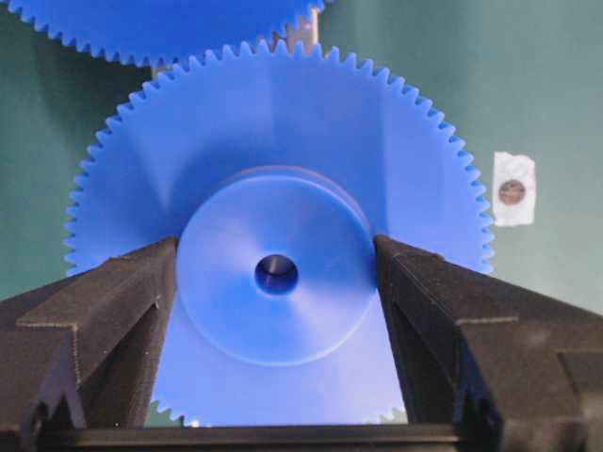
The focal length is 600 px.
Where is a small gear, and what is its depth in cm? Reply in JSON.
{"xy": [276, 272], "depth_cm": 16.6}
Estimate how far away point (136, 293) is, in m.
0.130
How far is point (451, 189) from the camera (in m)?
0.165
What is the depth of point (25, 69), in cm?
25.3
